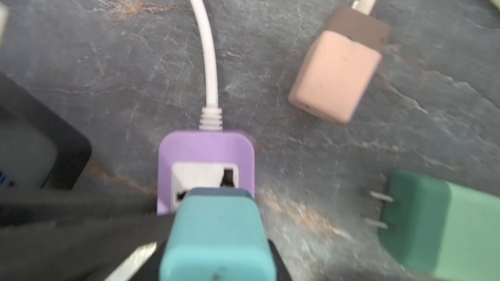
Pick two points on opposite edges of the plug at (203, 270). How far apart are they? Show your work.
Physical size ~ 2.5 cm
Endpoints: (159, 270), (275, 270)
Size in pixels = 275 - 159 = 116 px
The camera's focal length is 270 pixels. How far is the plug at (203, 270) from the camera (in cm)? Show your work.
Distance from the camera = focal length * physical size / size in pixels = 270 * 2.5 / 116 = 5.8 cm
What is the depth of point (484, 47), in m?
0.151
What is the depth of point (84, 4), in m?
0.184
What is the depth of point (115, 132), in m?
0.176
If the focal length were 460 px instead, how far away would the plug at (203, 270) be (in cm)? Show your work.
Distance from the camera = focal length * physical size / size in pixels = 460 * 2.5 / 116 = 9.9 cm
